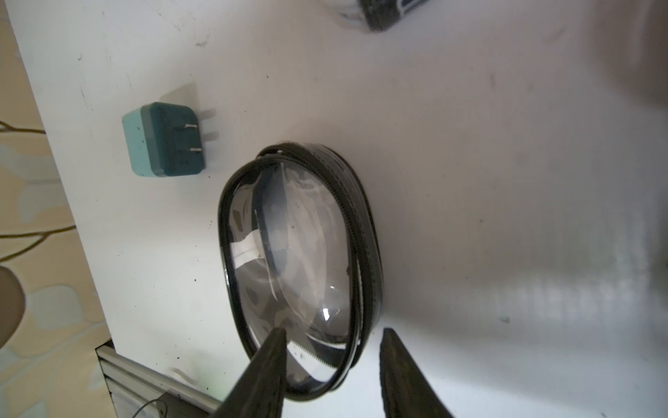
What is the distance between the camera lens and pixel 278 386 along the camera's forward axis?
82 mm

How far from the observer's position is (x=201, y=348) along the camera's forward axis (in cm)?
20.9

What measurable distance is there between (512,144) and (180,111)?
171 mm

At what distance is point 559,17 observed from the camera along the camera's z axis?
67 mm

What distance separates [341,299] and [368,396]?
0.063 metres

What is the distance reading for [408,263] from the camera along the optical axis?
0.102 meters

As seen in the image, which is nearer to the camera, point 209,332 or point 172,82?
point 172,82

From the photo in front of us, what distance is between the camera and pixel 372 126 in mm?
99

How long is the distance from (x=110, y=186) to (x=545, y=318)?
34.8 cm

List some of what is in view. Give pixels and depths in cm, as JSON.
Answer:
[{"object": "lone adapter", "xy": [164, 145], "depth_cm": 13.7}]

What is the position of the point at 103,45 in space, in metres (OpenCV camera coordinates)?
(-0.191, -0.126, 0.192)

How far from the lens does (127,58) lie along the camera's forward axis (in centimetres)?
17.8

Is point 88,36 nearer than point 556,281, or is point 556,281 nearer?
point 556,281

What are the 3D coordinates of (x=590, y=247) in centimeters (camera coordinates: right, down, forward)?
(8.2, 1.2, 7.4)

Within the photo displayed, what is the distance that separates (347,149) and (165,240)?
0.189 m

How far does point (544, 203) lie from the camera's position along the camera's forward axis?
0.077 m

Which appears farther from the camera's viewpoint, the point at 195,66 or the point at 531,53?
the point at 195,66

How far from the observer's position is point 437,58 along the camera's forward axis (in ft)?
0.273
